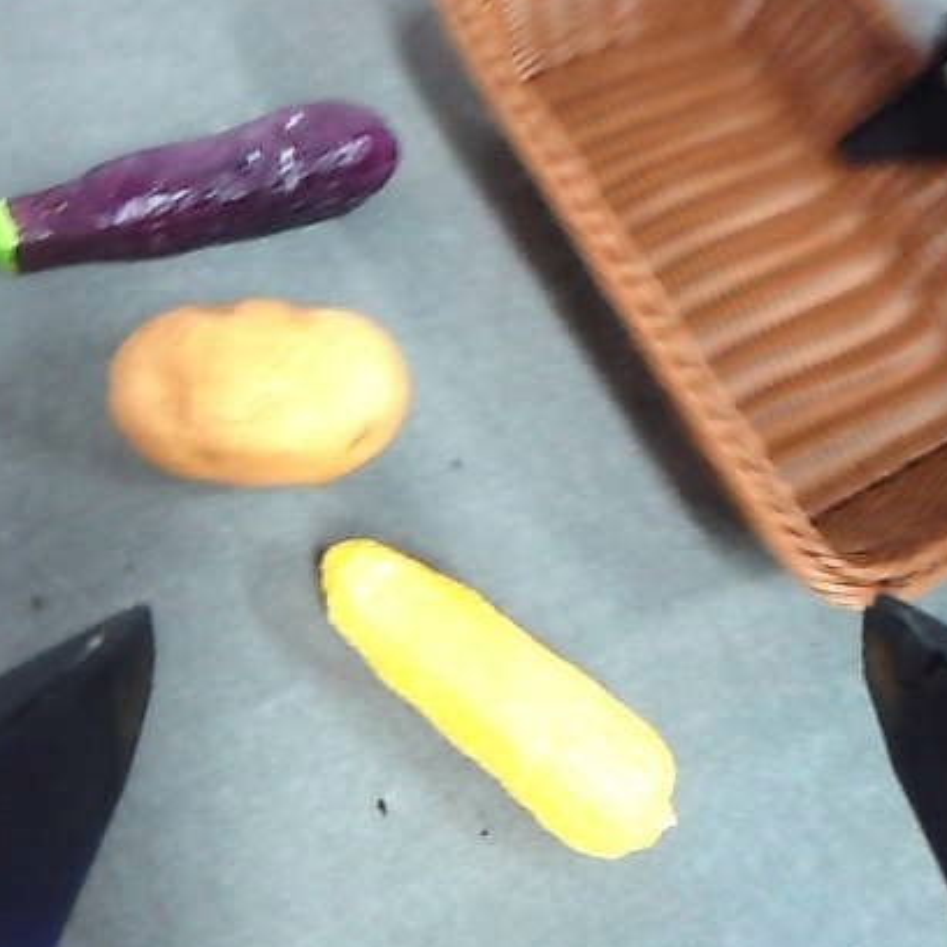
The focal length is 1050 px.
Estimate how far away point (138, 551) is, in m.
0.35
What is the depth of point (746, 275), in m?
0.46
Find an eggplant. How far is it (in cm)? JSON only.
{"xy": [205, 182], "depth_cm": 37.8}
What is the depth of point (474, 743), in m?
0.32
